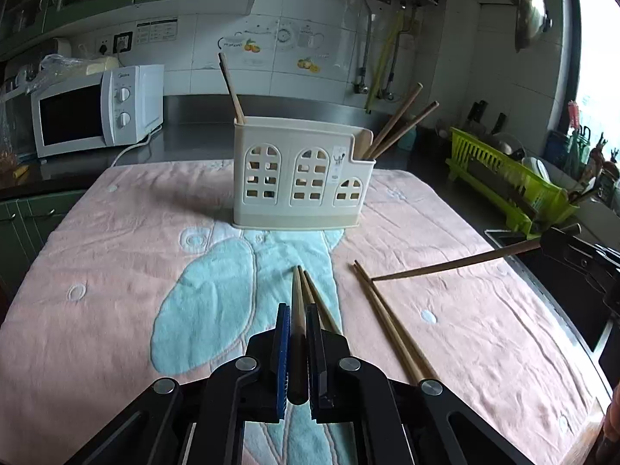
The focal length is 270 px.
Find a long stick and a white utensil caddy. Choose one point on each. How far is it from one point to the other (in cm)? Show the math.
Long stick: pixel (223, 62), depth ≈ 27.8 cm
White utensil caddy: pixel (297, 178), depth ≈ 33.3 cm
Difference across the image ≈ 17.9 cm
Depth difference = 33.3 − 27.8 = 5.5 cm
Total distance = √(difference across the image² + depth difference²) = √(17.9² + 5.5²) = 18.7 cm
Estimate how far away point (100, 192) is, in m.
0.39
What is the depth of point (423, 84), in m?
0.95
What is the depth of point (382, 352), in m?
0.23
